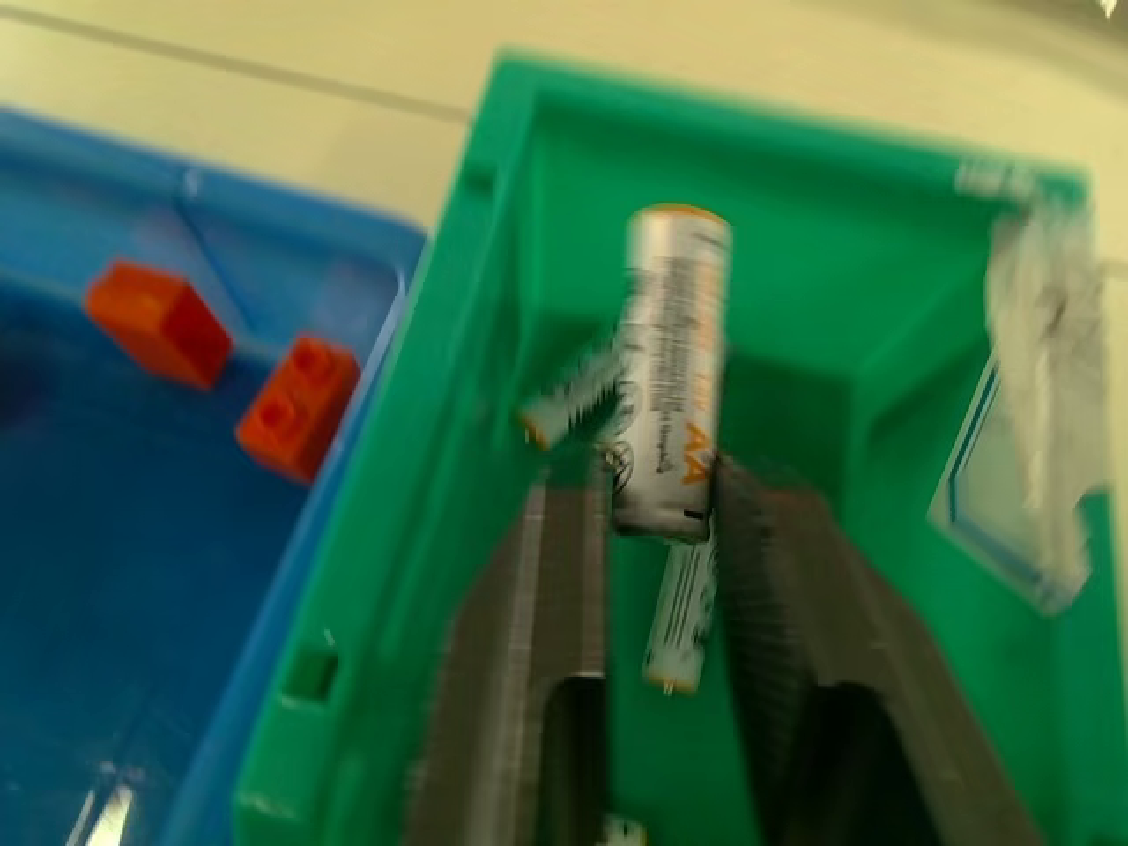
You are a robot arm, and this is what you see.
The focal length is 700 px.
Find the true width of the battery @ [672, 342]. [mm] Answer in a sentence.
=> The width across the battery @ [672, 342] works out to 15 mm.
